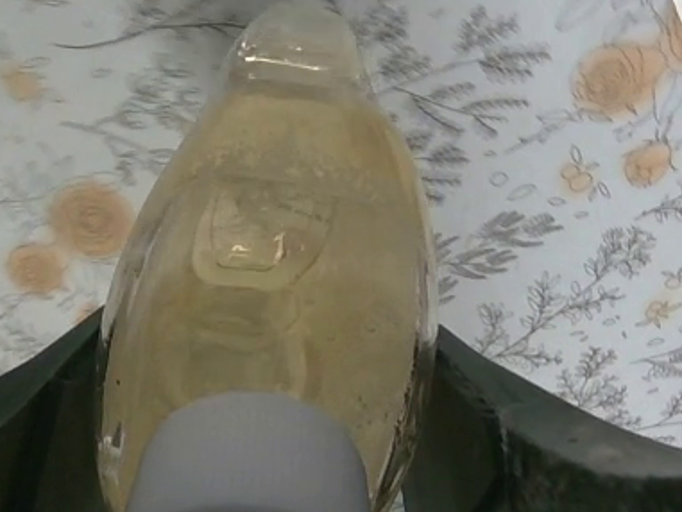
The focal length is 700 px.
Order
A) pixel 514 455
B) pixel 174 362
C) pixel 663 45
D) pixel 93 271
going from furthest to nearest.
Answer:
pixel 93 271, pixel 663 45, pixel 174 362, pixel 514 455

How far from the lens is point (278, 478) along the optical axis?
80 mm

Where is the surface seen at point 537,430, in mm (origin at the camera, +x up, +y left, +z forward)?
(-19, -21, 80)

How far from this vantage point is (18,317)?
32.8 centimetres

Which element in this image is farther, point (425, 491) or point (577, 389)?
point (577, 389)

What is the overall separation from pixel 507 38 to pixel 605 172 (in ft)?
0.228

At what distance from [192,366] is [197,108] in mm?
197

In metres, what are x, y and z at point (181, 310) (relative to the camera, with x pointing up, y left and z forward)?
(-0.008, 0.024, 0.104)

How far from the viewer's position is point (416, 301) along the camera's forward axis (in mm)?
121

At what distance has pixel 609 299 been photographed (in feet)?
1.046

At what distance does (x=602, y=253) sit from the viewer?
1.011 feet

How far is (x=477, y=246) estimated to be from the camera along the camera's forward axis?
307 millimetres

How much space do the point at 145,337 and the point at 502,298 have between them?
0.772ft

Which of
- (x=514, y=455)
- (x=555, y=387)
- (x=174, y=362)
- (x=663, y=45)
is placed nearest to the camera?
(x=514, y=455)

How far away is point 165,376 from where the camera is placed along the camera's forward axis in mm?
101

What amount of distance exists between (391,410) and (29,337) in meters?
0.276

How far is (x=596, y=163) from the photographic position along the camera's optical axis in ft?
0.948

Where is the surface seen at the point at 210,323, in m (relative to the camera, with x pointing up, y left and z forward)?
(-0.010, 0.019, 0.102)

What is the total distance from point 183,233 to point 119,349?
0.070 ft

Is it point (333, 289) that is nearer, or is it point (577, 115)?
point (333, 289)

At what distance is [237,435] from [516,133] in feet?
0.745

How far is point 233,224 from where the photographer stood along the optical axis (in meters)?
0.111

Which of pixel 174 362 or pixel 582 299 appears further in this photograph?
pixel 582 299
